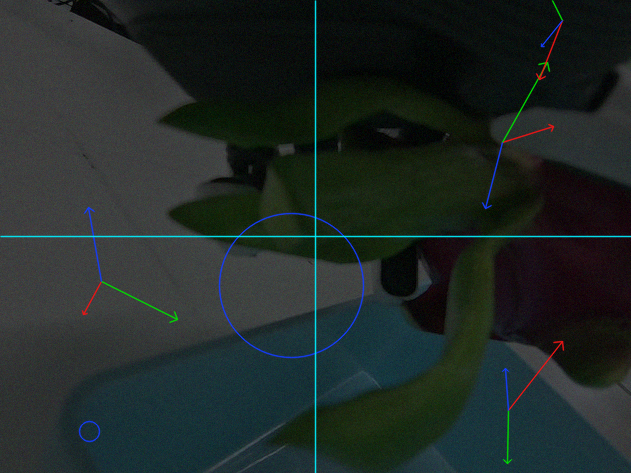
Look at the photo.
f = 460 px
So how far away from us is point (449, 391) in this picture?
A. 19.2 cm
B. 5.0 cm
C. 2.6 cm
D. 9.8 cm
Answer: D
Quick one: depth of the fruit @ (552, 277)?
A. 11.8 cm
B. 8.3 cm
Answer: A
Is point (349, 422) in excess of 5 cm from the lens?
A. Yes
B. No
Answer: A
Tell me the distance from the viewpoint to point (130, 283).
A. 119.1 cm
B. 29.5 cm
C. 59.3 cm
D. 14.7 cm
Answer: B
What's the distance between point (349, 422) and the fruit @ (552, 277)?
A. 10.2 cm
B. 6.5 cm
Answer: B
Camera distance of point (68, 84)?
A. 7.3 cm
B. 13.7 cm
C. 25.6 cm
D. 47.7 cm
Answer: D
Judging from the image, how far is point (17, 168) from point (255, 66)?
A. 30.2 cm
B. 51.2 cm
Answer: A
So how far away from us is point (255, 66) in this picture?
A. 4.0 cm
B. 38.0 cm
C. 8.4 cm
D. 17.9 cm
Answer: C
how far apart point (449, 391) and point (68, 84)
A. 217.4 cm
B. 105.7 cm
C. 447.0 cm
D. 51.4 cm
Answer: D
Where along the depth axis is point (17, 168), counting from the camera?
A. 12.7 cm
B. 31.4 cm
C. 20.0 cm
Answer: B
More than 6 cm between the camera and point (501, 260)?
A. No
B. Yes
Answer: B
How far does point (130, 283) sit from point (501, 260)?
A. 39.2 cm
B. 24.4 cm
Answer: B
